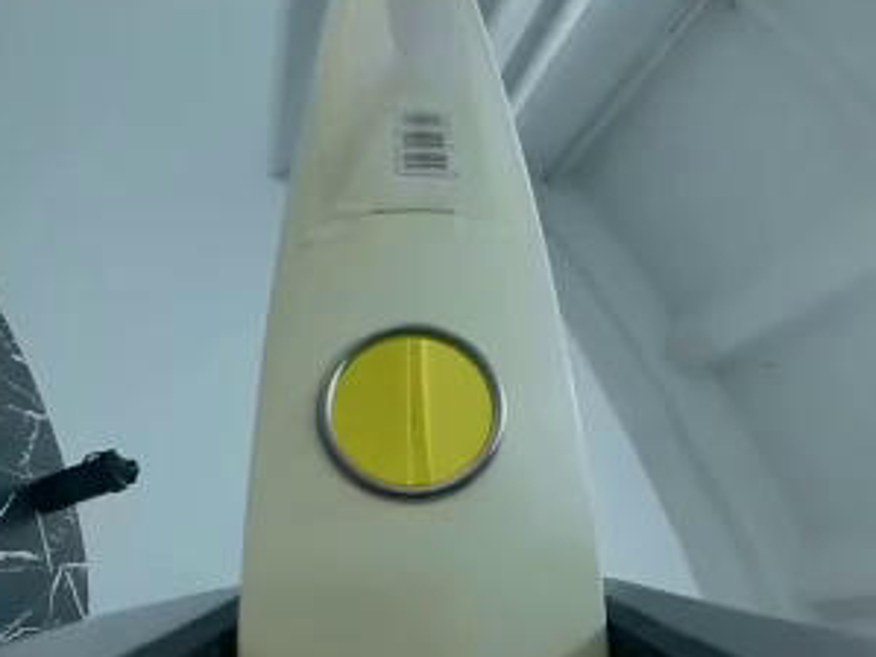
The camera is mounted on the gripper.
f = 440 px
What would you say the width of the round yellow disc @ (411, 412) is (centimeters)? My estimate is 4.3 centimeters.
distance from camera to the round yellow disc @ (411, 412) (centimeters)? I'd say 10.2 centimeters.
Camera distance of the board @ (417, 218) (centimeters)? Looks like 11.8 centimeters.
